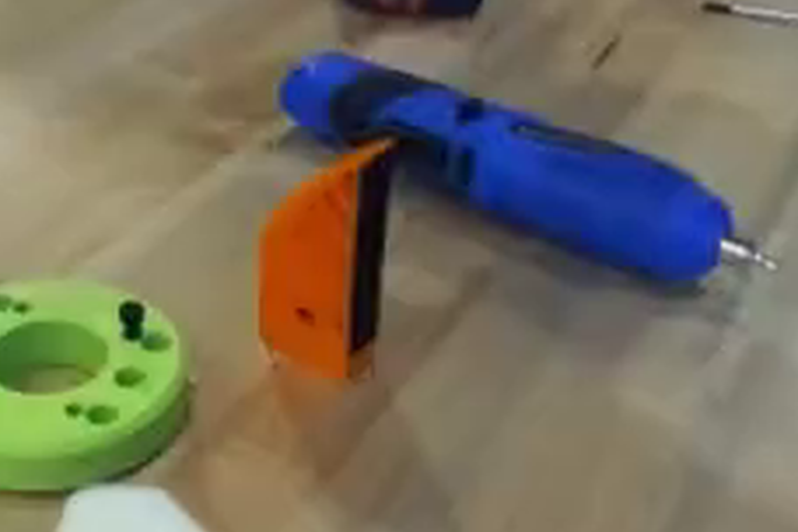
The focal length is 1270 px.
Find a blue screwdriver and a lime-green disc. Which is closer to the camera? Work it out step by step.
Blue screwdriver: at (610, 201), depth ≈ 49.2 cm
Lime-green disc: at (43, 376), depth ≈ 42.9 cm
Compare the depths: 42.9 < 49.2
Answer: lime-green disc
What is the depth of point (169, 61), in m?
0.630
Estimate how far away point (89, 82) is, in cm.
60.5
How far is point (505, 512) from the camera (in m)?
0.402
